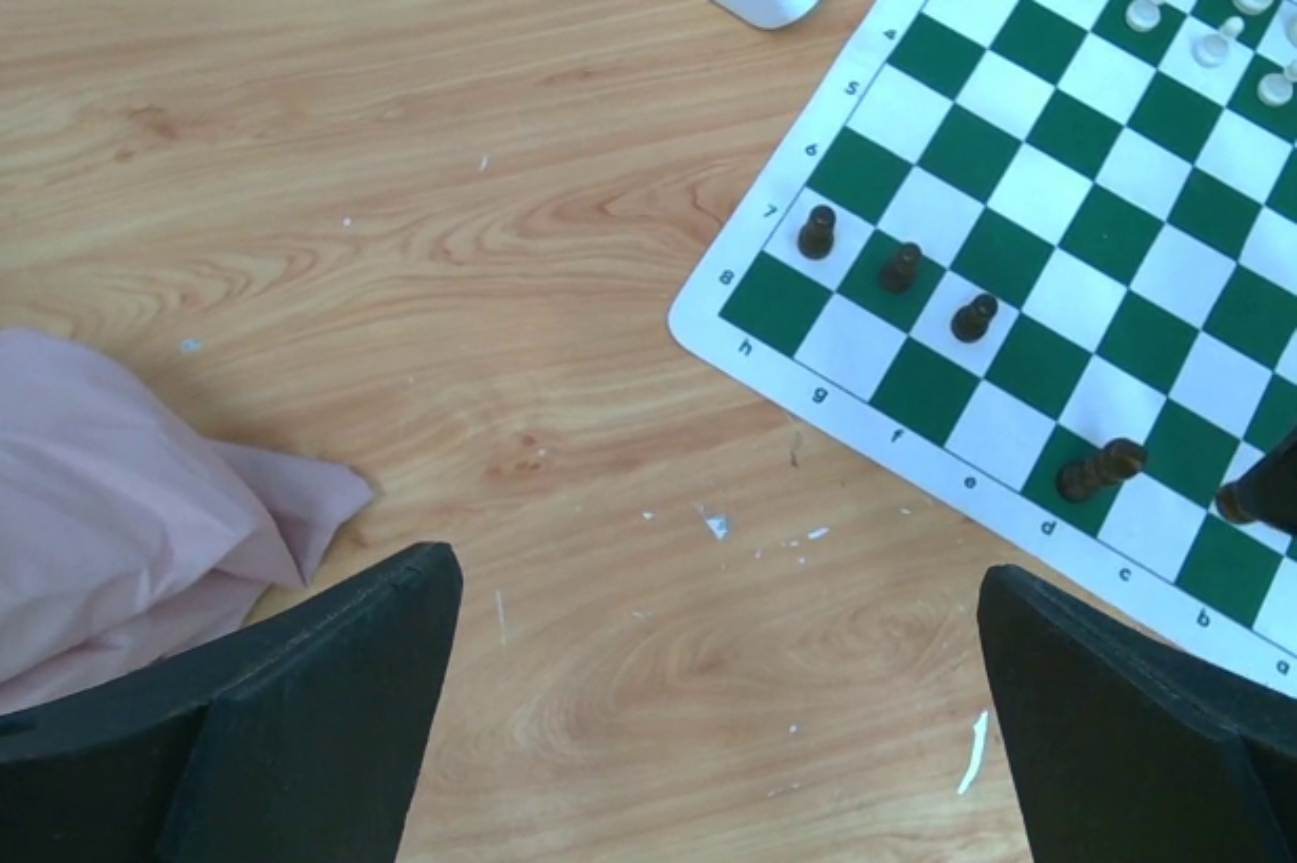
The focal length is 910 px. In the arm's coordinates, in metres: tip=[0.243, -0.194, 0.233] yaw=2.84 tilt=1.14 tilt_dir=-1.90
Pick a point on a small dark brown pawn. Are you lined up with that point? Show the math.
Small dark brown pawn: pixel (898, 274)
Spot straight below the gripper: (683, 658)
Offset right in the picture ≈ 0.088 m
Offset up in the picture ≈ 0.162 m
Picture right, in the arm's axes = (cos(yaw), sin(yaw)) = (cos(2.84), sin(2.84)) = (-0.955, 0.297)
Picture up, in the arm's axes = (-sin(yaw), cos(yaw)) = (-0.297, -0.955)
Move = offset right · picture right + offset up · picture up = 0.088 · (-0.955, 0.297) + 0.162 · (-0.297, -0.955) = (-0.132, -0.129) m
New position = tip + move = (0.243, -0.194) + (-0.132, -0.129) = (0.111, -0.323) m
Length of the move = √((-0.132)² + (-0.129)²) = 0.185 m
Lined up (within 0.02 m)? 0.185 ≥ 0.02, so no
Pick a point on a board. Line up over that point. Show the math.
Board: pixel (1022, 137)
Spot straight below the gripper: (683, 658)
Offset right in the picture ≈ 0.151 m
Offset up in the picture ≈ 0.240 m
Picture right, in the arm's axes = (cos(yaw), sin(yaw)) = (cos(2.84), sin(2.84)) = (-0.955, 0.297)
Picture up, in the arm's axes = (-sin(yaw), cos(yaw)) = (-0.297, -0.955)
Move = offset right · picture right + offset up · picture up = 0.151 · (-0.955, 0.297) + 0.240 · (-0.297, -0.955) = (-0.215, -0.184) m
New position = tip + move = (0.243, -0.194) + (-0.215, -0.184) = (0.028, -0.378) m
Length of the move = √((-0.215)² + (-0.184)²) = 0.283 m
Lined up before moving (within 0.02 m)? 0.283 ≥ 0.02, so no
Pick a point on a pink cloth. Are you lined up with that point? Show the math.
Pink cloth: pixel (49, 539)
Spot straight below the gripper: (683, 658)
Offset right in the picture ≈ -0.175 m
Offset up in the picture ≈ 0.020 m
Picture right, in the arm's axes = (cos(yaw), sin(yaw)) = (cos(2.84), sin(2.84)) = (-0.955, 0.297)
Picture up, in the arm's axes = (-sin(yaw), cos(yaw)) = (-0.297, -0.955)
Move = offset right · picture right + offset up · picture up = -0.175 · (-0.955, 0.297) + 0.020 · (-0.297, -0.955) = (0.161, -0.071) m
New position = tip + move = (0.243, -0.194) + (0.161, -0.071) = (0.404, -0.265) m
Length of the move = √(0.161² + (-0.071)²) = 0.176 m
Lined up (within 0.02 m)? 0.176 ≥ 0.02, so no
